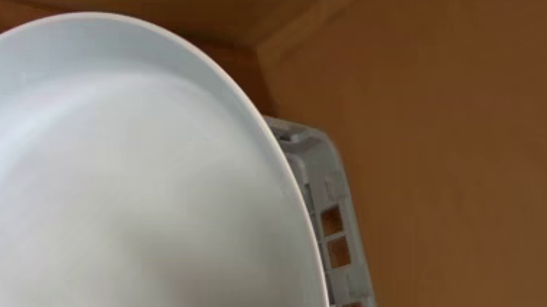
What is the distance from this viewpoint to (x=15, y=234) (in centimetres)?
15.1

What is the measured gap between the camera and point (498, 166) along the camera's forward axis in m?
0.400

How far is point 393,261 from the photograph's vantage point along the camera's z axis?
0.460m

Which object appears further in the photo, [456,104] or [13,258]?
[456,104]

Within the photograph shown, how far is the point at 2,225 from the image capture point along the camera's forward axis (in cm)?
15.3

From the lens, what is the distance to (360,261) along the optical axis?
0.429m

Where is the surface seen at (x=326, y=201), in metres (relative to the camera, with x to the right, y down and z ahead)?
(0.054, 0.047, 0.457)

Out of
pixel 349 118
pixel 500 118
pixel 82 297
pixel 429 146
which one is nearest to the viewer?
pixel 82 297

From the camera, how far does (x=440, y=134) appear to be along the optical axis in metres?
0.438

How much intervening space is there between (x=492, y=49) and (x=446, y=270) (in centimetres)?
20.9

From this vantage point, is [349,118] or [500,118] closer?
[500,118]

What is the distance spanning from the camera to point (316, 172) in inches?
18.32

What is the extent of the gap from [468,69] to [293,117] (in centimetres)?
21.4

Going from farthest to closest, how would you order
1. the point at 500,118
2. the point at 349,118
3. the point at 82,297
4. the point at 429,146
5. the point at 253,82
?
the point at 253,82, the point at 349,118, the point at 429,146, the point at 500,118, the point at 82,297

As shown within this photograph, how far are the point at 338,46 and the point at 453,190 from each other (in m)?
0.209

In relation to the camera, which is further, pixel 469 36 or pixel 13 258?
pixel 469 36

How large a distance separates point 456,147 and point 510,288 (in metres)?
0.135

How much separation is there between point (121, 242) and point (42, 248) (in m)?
0.028

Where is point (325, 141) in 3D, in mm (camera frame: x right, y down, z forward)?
(52, -11, 460)

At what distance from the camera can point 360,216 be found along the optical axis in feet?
1.607

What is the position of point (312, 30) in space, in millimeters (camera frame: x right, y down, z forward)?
(47, -144, 553)

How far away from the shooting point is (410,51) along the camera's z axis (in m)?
0.466
